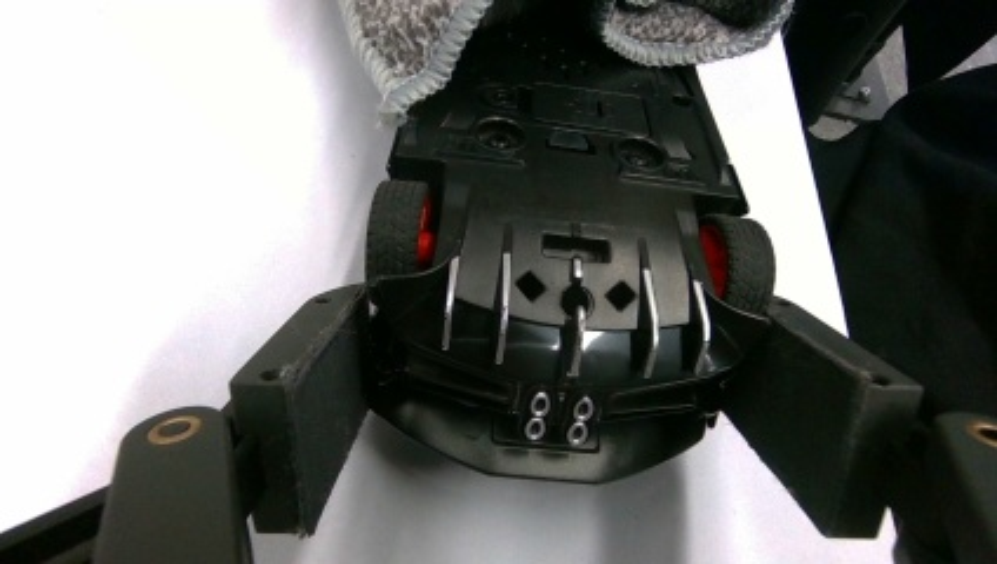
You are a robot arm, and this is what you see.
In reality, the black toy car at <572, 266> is 63 millimeters wide.
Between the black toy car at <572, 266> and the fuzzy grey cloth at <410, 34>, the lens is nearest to the black toy car.
